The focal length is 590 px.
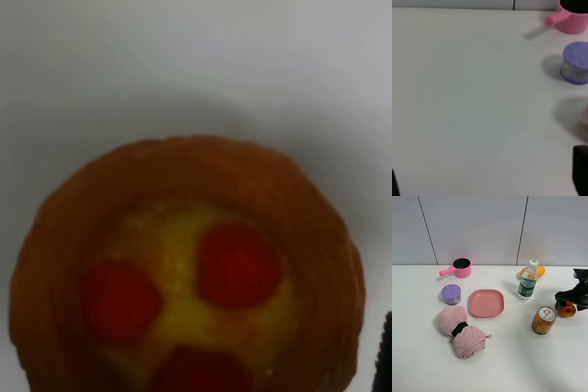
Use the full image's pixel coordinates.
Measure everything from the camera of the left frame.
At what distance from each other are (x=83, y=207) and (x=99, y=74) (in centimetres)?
4.1

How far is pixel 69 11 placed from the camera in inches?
5.59

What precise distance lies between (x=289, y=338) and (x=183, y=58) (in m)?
0.07

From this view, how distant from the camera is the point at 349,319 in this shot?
4.71 inches

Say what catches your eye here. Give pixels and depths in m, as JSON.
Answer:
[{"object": "tart", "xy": [185, 291], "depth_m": 0.117}]

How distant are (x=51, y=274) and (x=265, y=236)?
1.69 inches

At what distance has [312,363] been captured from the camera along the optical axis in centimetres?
12.0

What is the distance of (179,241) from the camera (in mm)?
117

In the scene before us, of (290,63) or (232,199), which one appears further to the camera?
(290,63)

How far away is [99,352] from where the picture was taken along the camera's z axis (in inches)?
4.76

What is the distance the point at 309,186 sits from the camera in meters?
0.12

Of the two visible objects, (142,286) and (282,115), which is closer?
(142,286)

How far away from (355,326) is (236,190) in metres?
0.04

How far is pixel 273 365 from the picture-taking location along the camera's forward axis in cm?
12.0

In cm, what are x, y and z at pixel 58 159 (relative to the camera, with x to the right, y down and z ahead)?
(-3.4, -0.9, 14.6)

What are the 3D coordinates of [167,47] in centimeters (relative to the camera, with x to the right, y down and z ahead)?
(-0.7, -3.5, 14.3)

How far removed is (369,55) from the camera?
0.468 feet
